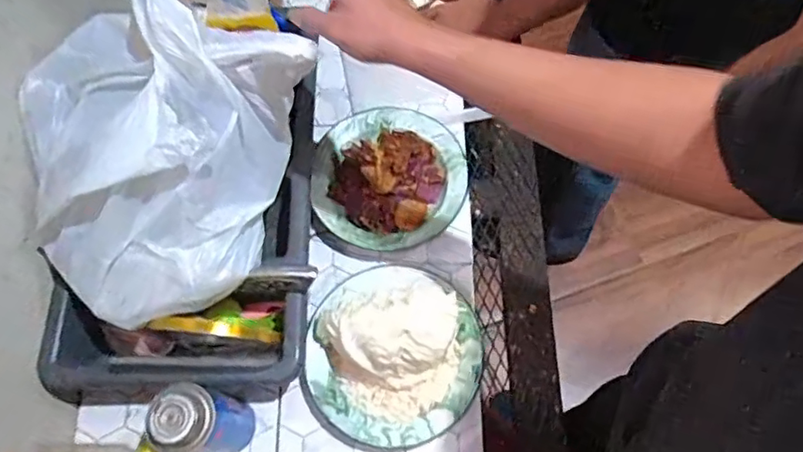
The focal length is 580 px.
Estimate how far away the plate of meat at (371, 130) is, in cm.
78.7
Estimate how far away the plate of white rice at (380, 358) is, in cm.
67.0
